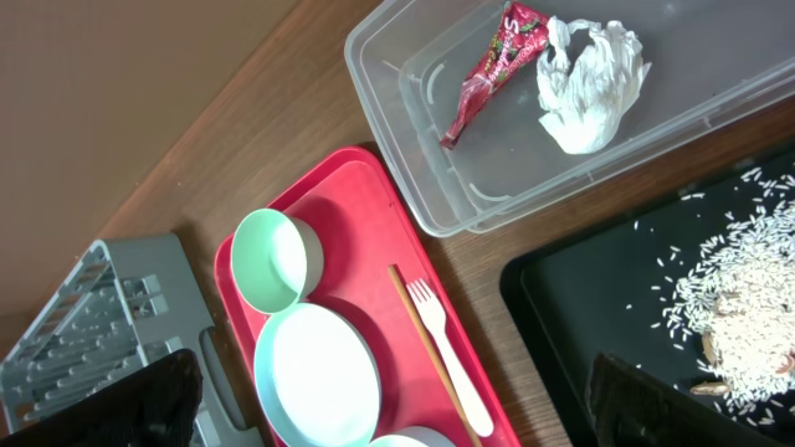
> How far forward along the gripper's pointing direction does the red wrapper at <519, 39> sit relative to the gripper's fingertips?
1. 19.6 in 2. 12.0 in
2. 12.0 in
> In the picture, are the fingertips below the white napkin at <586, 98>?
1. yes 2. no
1. yes
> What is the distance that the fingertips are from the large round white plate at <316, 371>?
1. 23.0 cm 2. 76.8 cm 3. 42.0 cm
3. 42.0 cm
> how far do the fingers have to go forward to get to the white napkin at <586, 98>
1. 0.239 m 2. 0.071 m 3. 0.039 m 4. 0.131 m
1. 0.239 m
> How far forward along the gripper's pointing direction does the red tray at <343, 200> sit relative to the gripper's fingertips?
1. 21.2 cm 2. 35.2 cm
2. 35.2 cm
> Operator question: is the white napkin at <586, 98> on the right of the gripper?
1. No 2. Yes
2. Yes
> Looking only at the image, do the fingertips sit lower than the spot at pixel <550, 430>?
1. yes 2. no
2. no
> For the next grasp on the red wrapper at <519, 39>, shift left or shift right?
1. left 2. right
2. right
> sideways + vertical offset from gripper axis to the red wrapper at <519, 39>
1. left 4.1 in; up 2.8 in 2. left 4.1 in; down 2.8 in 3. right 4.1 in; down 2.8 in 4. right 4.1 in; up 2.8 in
4. right 4.1 in; up 2.8 in
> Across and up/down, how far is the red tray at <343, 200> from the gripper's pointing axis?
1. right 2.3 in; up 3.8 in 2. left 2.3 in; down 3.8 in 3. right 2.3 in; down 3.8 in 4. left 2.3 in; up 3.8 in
2. left 2.3 in; down 3.8 in
